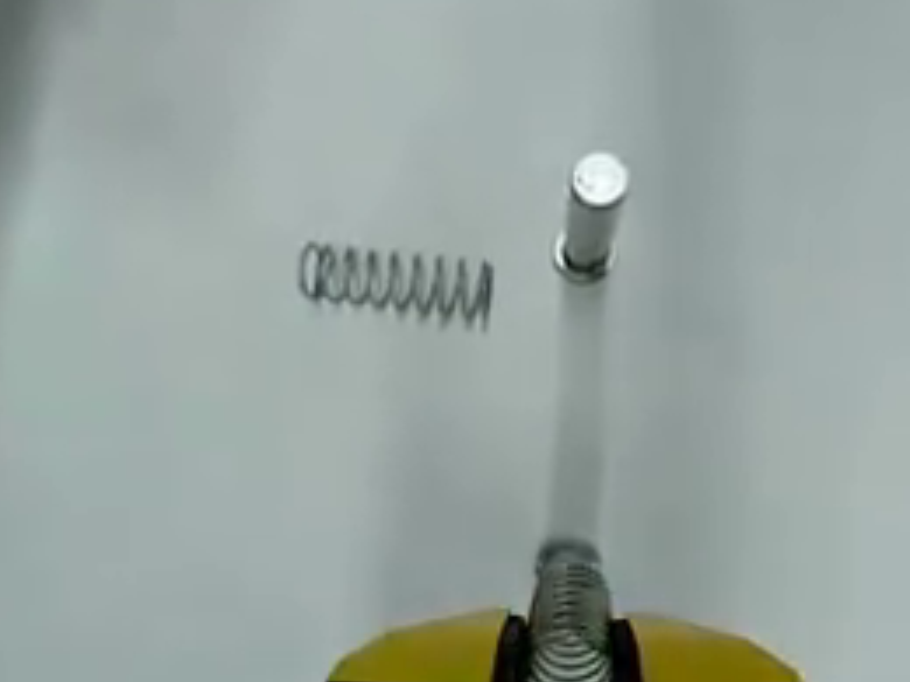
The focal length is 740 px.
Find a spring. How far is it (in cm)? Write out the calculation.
Pixel: (421, 285)
Endpoints: (297, 272), (492, 296)
Span in the image = sqrt((492 - 297)^2 + (296 - 272)^2) = 196 px
True span: about 5.7 cm
Distance = focal length * true span / span in the image = 740 * 5.7 / 196 = 21.5 cm
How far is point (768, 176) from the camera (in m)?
0.211
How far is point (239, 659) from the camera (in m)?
0.179
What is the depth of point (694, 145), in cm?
21.3
